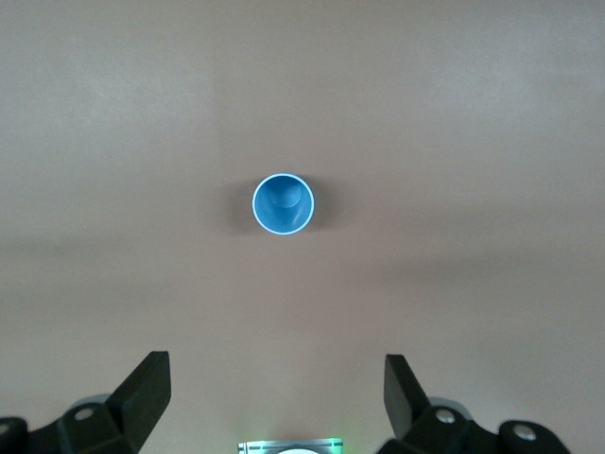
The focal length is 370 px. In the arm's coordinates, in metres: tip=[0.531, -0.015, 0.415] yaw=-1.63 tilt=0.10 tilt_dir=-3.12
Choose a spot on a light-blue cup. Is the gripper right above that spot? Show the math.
Light-blue cup: pixel (282, 199)
Where the gripper would land: (292, 210)
Error right in the picture ≈ -0.016 m
Error up in the picture ≈ 0.015 m
Picture right, in the arm's axes = (cos(yaw), sin(yaw)) = (cos(-1.63), sin(-1.63)) = (-0.059, -0.998)
Picture up, in the arm's axes = (-sin(yaw), cos(yaw)) = (0.998, -0.059)
Move = error right × picture right + error up × picture up = -0.016 × (-0.059, -0.998) + 0.015 × (0.998, -0.059) = (0.016, 0.015) m
Goal = tip + move = (0.531, -0.015) + (0.016, 0.015) = (0.547, 0.000) m
Length of the move = √(0.016² + 0.015²) = 0.022 m
Lined up (within 0.02 m)? 0.022 ≥ 0.02, so no
